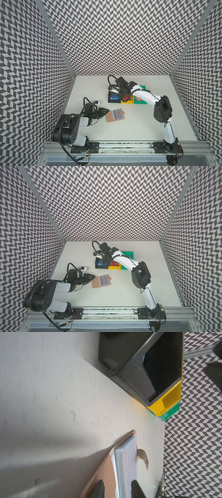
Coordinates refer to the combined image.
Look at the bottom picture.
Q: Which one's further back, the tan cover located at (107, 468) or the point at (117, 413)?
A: point at (117, 413)
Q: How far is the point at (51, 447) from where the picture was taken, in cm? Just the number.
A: 7
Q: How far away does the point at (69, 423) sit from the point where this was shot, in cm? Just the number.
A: 9
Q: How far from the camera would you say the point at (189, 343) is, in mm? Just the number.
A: 689
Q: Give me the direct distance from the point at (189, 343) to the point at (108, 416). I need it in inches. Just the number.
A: 33
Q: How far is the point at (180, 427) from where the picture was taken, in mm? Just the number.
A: 759
